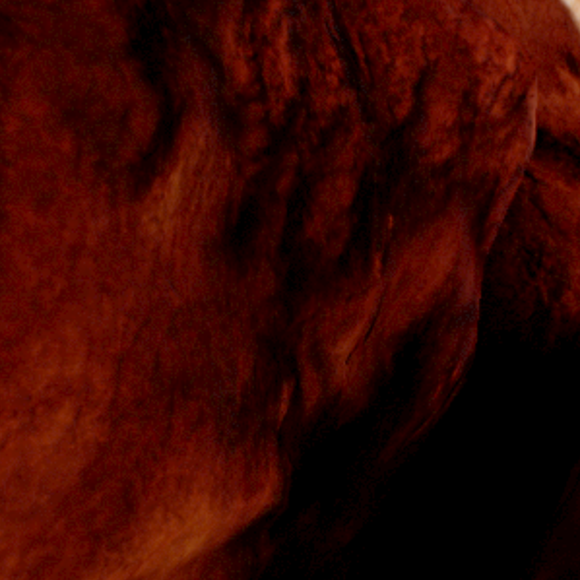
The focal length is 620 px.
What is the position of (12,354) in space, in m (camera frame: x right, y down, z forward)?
(-0.87, 0.22, 1.99)

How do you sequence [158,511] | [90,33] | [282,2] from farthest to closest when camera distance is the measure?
[282,2]
[90,33]
[158,511]

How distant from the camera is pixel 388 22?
4.90 meters

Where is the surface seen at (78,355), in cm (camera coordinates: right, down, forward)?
(-74, 25, 220)

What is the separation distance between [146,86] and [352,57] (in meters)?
2.07

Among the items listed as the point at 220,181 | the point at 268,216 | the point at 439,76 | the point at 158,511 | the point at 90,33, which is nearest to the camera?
the point at 158,511

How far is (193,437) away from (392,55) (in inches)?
129

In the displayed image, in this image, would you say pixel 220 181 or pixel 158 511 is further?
pixel 220 181

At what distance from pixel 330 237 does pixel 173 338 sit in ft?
4.51

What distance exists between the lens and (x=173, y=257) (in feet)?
9.48

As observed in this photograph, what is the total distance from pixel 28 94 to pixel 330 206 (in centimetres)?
192

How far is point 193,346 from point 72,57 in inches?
46.7

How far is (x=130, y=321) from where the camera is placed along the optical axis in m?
2.51

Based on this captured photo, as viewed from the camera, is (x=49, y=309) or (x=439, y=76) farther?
(x=439, y=76)

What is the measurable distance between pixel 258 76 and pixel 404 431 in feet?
9.25

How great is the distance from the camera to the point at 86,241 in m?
2.38

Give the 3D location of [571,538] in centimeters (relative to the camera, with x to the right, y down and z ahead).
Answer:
(252, 222, 513)

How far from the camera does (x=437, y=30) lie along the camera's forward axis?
505 cm

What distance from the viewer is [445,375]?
5.24 metres

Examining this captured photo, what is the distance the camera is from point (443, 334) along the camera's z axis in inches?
197

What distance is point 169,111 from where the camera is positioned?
9.06 feet

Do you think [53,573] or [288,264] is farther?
[288,264]

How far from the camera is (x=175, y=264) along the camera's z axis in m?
2.89
